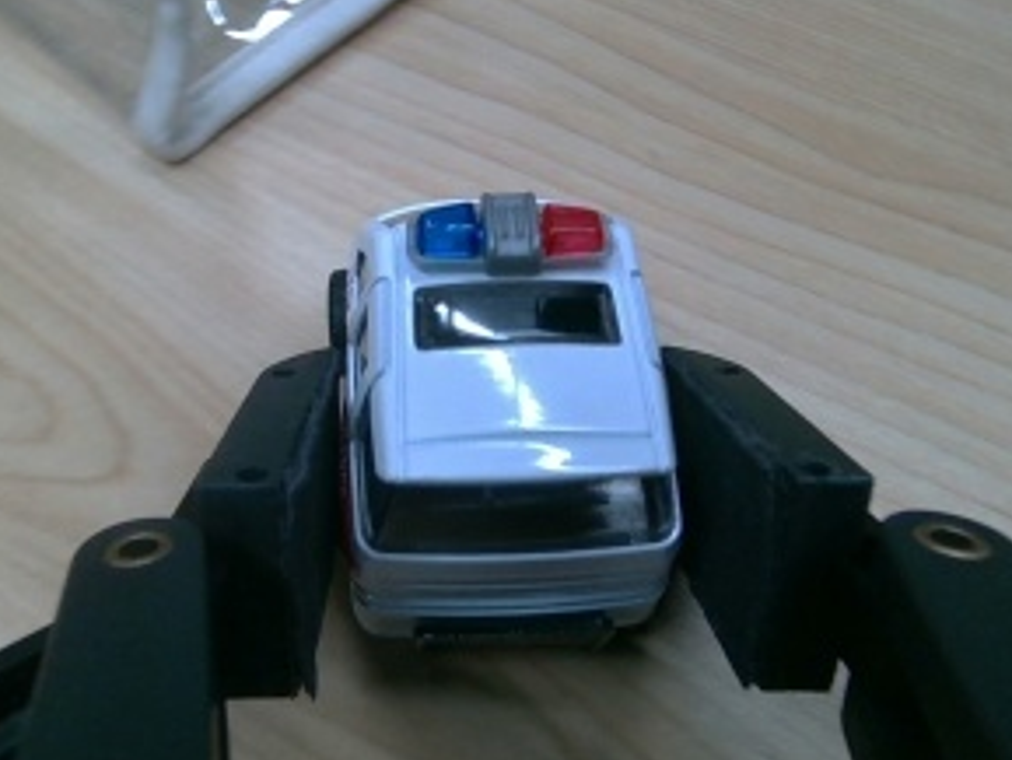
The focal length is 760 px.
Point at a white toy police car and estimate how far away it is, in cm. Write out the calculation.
Pixel: (513, 502)
Edge pixels: (348, 431), (666, 407)
Size in pixels = sqrt((666 - 348)^2 + (431 - 407)^2) = 319 px
True size: about 3.3 cm
Depth = focal length * true size / size in pixels = 760 * 3.3 / 319 = 7.9 cm
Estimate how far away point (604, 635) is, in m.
0.10
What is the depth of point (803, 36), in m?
0.17
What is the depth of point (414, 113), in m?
0.15
